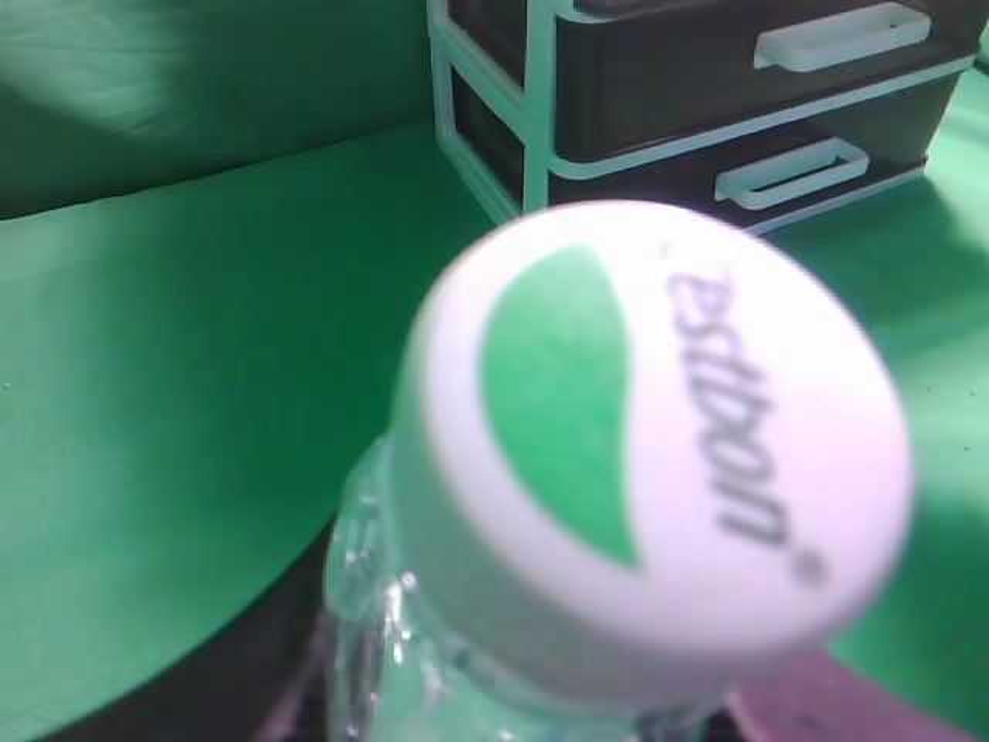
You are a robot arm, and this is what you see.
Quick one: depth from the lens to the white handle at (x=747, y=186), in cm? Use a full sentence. From the viewpoint of this photo, the white handle at (x=747, y=186) is 49.3 cm away.
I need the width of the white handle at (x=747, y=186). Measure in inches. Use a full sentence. The real width of the white handle at (x=747, y=186) is roughly 1.2 in.
